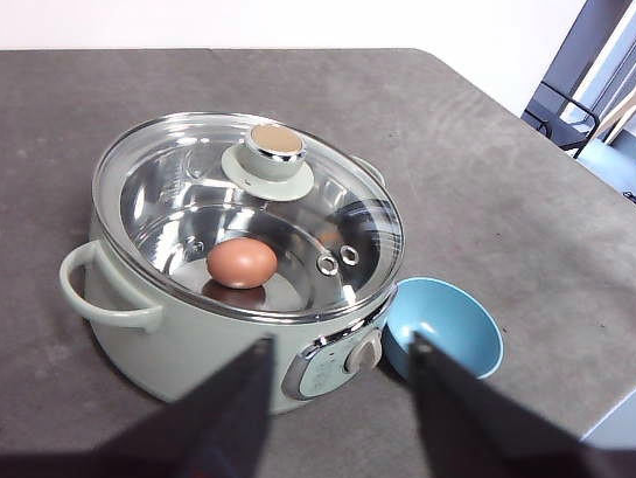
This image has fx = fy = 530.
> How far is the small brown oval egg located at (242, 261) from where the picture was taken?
46.2 cm
